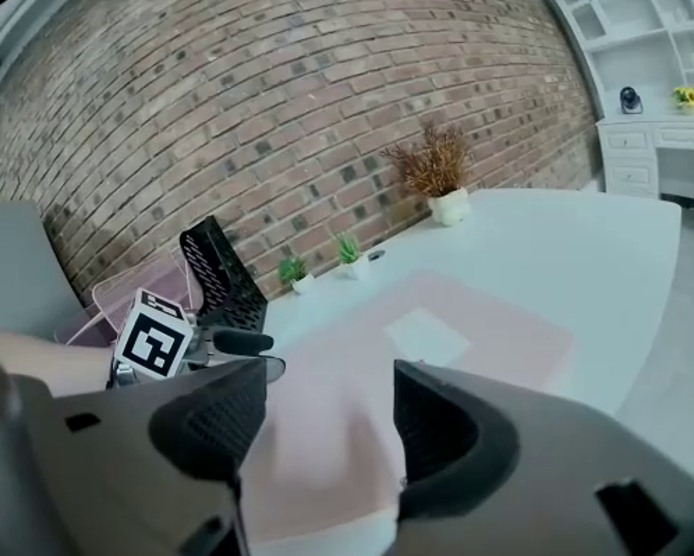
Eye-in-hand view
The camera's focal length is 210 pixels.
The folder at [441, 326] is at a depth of 26.6 cm.
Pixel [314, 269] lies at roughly 62.6 cm from the camera.
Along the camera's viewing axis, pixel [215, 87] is 37.6 cm out.
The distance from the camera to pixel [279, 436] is 21.4 cm.
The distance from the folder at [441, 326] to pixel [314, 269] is 43.2 cm.
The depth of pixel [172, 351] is 16.3 cm.
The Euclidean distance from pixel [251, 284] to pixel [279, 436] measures 43.1 cm.
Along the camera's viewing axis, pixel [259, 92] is 41.8 cm out.
